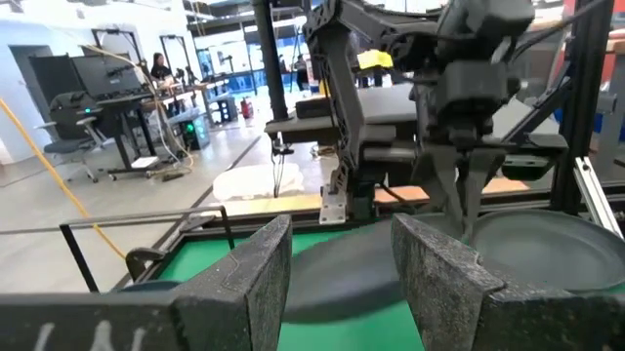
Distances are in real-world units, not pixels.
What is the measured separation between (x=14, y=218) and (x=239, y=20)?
389.8cm

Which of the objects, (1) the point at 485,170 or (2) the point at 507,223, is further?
(2) the point at 507,223

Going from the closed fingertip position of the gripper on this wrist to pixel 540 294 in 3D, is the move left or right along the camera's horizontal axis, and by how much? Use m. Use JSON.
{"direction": "right", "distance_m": 0.029}

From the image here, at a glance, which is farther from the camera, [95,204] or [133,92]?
[133,92]

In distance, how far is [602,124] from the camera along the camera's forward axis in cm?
188.3

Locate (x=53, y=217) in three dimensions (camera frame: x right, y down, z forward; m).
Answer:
(-2.495, 0.376, 2.978)

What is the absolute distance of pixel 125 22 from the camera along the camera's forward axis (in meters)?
4.668

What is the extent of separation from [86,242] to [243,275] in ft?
9.929

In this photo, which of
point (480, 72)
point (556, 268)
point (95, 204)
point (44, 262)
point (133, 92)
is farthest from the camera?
point (133, 92)

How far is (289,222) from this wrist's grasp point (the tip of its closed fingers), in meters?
0.021

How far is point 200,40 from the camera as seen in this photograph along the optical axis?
4960 mm

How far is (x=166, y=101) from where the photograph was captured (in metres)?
4.282

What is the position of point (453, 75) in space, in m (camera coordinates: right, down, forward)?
(0.119, -0.089, 0.270)

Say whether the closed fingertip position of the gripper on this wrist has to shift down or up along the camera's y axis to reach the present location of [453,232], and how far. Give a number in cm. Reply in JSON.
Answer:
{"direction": "down", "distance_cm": 2.7}

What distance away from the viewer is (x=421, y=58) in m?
0.346

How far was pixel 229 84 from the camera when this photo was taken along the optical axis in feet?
16.924

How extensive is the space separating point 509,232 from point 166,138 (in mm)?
4282

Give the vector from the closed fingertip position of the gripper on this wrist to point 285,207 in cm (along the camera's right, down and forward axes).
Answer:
(-7.5, 4.4, 58.8)

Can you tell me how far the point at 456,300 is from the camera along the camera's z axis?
0.067 metres

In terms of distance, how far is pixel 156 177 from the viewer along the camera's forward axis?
368.5 centimetres

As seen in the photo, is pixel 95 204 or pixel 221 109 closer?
pixel 95 204

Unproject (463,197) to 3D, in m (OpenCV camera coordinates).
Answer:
(0.137, 0.017, 0.290)

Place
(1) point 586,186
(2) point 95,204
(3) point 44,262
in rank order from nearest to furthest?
(1) point 586,186
(3) point 44,262
(2) point 95,204

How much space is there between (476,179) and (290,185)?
1073 mm

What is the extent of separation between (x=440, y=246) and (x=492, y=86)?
0.240 metres

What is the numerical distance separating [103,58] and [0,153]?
250.3 cm

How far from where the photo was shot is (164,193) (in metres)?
3.189
